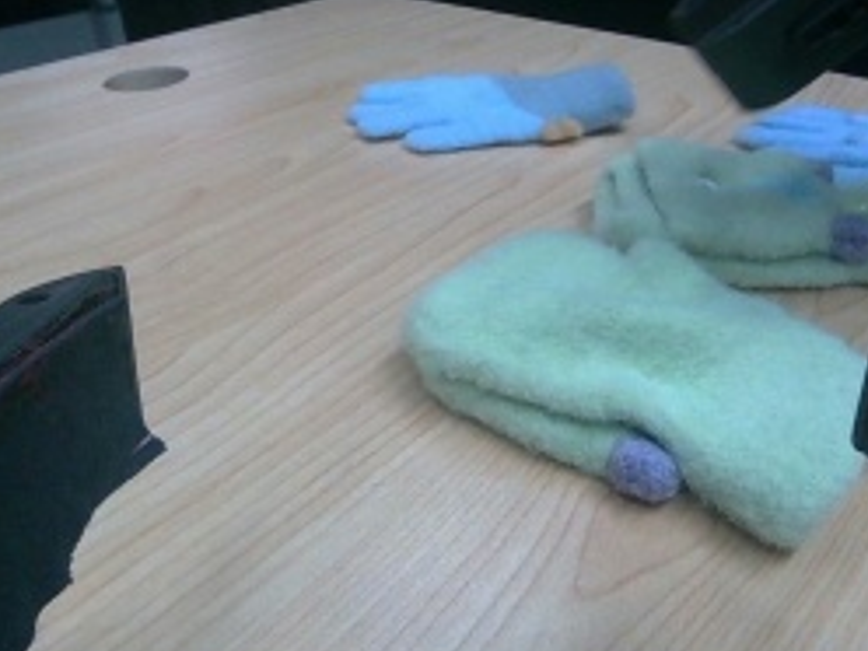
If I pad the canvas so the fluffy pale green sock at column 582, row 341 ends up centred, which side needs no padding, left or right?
left

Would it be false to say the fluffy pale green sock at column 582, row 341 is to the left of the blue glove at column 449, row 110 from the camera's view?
yes

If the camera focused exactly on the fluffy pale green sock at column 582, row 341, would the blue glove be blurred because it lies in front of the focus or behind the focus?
behind the focus

